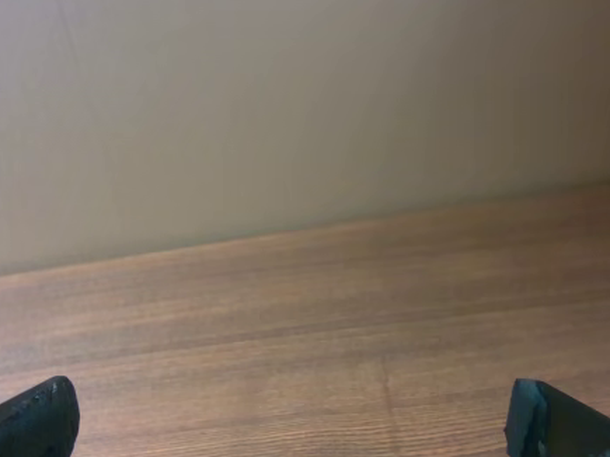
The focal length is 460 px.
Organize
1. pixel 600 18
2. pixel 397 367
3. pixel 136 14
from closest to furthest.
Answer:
pixel 397 367
pixel 136 14
pixel 600 18

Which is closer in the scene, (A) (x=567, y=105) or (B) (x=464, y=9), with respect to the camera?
(B) (x=464, y=9)

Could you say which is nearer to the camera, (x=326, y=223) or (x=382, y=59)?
(x=382, y=59)

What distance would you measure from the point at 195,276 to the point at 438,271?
28.4 centimetres

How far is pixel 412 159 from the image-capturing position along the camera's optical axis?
2.044ft

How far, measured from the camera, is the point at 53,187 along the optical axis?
1.987 feet

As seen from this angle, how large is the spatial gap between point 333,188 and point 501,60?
0.877 feet

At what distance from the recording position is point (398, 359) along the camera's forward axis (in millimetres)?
372

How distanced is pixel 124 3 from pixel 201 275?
1.082 ft

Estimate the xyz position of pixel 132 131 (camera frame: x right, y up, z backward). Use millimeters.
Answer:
(-221, 125, -582)

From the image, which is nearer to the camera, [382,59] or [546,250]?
[546,250]

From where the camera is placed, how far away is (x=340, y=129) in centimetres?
60.0

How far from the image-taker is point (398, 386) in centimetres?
34.6

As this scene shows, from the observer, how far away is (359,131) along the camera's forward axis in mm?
602

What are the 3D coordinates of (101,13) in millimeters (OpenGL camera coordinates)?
(-236, 250, -526)

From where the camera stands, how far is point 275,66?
0.563 meters

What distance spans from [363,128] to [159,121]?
0.265m

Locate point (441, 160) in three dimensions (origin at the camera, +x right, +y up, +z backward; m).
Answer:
(0.186, 0.093, -0.625)

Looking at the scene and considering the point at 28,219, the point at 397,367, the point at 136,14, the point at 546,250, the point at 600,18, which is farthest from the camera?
the point at 28,219

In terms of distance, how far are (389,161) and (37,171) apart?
0.470 m

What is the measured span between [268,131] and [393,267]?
24.0 cm

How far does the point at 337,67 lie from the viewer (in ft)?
1.863

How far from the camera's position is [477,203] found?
2.072 ft
